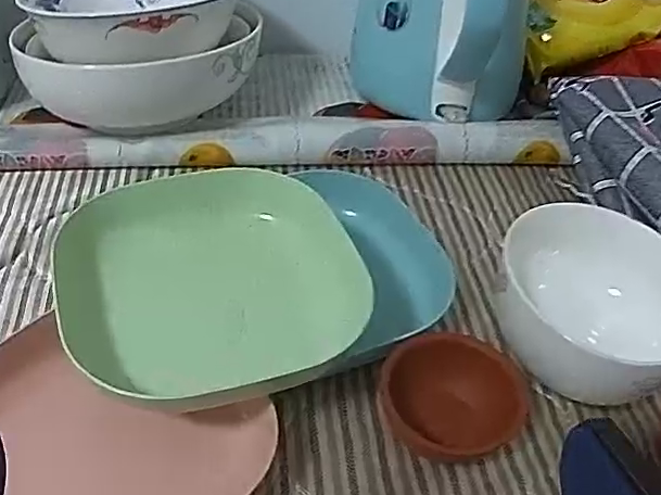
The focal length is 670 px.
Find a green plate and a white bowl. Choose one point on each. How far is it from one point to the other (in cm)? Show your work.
Green plate: pixel (207, 289), depth ≈ 32.8 cm
White bowl: pixel (606, 308), depth ≈ 35.1 cm
Gap across the image ≈ 22.3 cm
Depth gap = 35.1 - 32.8 = 2.3 cm
Straight-line distance = √(gap across the image² + depth gap²) = √(22.3² + 2.3²) = 22.4 cm
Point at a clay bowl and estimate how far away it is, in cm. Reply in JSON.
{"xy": [455, 401], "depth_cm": 31.6}
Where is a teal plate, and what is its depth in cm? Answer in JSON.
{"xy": [412, 274], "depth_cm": 37.6}
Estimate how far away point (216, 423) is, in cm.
29.8
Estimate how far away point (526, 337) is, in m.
0.30
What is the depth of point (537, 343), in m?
0.29
